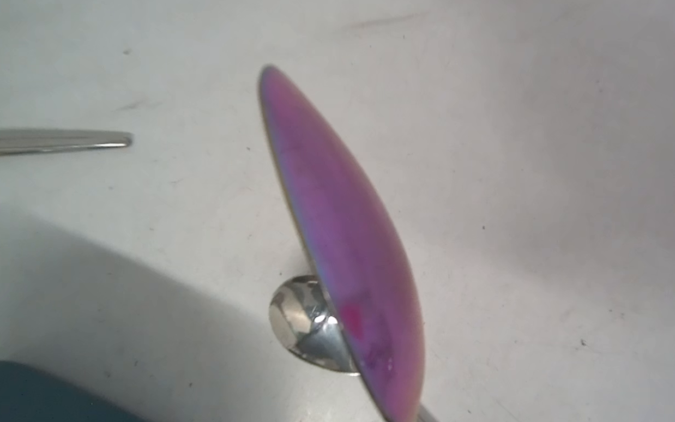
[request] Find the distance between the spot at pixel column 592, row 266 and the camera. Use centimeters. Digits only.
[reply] 13.1
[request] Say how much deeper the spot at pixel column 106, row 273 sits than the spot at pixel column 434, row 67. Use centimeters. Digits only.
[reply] 4.0
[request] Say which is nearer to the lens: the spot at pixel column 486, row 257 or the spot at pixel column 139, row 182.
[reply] spot at pixel column 486, row 257
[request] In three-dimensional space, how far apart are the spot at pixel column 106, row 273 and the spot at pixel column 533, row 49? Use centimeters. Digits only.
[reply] 20.6
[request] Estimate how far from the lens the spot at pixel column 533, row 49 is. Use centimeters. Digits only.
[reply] 13.6
